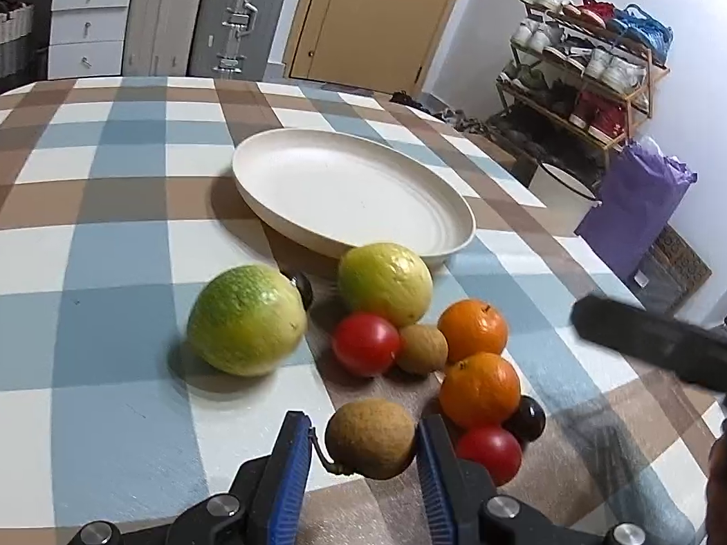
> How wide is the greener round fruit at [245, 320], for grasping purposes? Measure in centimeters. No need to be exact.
5 cm
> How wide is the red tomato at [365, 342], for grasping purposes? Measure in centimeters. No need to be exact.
3 cm
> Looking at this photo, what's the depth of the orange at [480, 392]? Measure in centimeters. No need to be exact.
19 cm
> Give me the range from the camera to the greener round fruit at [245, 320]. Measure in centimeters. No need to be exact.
17 cm
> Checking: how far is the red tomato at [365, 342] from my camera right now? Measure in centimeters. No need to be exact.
20 cm
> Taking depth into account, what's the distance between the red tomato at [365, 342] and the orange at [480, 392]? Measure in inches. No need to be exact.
2 in
